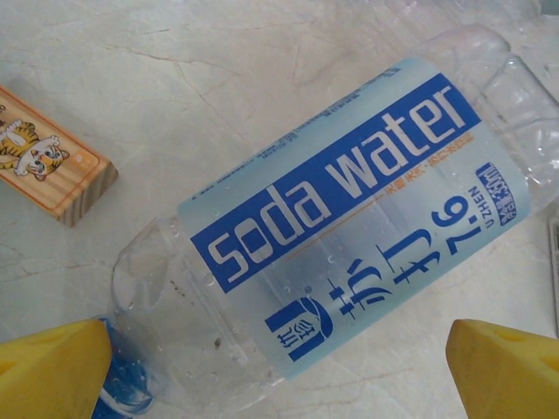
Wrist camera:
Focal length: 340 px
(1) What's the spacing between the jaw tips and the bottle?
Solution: 2.1 centimetres
